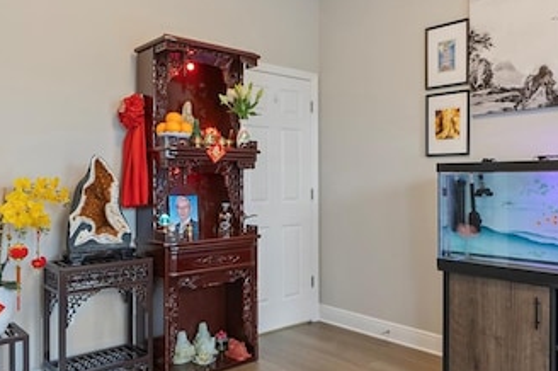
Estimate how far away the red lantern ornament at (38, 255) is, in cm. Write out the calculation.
Edge pixels: (44, 230), (37, 269)
Actual span ≈ 20.4 cm
Span in pixels = √((44 − 37)² + (269 − 230)²) = 40 px
Focal length ≈ 490 px
Distance from the camera = focal length × actual span ÷ span in pixels = 490 × 20.4 ÷ 40 = 249.9 cm
